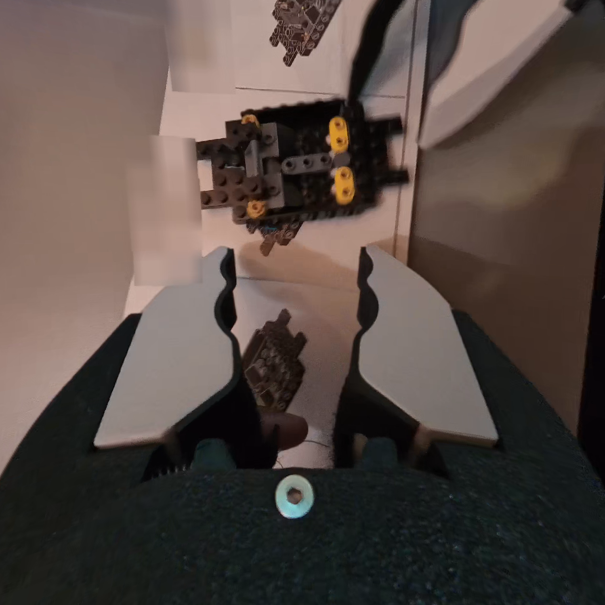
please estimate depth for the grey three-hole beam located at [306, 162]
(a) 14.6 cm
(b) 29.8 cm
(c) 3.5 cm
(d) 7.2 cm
(a)
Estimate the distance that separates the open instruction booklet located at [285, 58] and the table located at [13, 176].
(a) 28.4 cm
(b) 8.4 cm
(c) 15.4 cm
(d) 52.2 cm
(c)
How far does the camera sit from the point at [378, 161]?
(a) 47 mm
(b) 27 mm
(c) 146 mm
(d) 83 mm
(c)
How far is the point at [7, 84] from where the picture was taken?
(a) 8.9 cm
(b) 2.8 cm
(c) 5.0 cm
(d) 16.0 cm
(d)
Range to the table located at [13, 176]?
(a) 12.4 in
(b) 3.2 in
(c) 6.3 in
(c)
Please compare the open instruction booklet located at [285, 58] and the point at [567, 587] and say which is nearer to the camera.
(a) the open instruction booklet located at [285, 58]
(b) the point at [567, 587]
(b)
